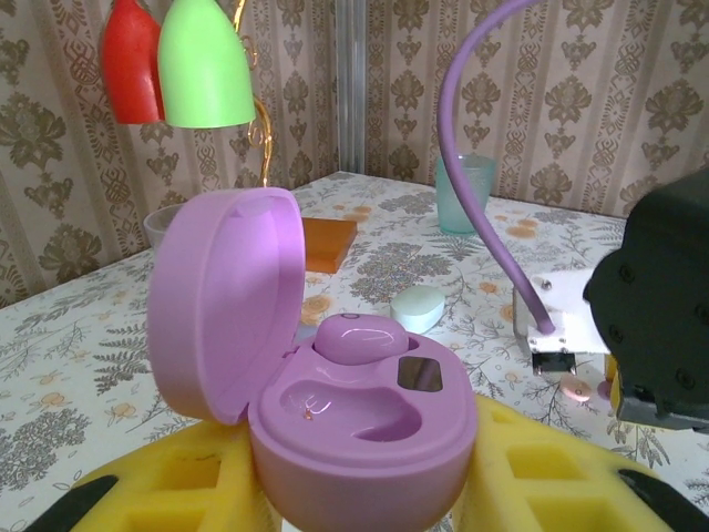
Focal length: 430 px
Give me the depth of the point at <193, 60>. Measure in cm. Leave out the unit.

35.8

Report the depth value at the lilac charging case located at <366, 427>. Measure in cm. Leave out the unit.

7.4

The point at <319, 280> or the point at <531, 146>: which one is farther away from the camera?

point at <531, 146>

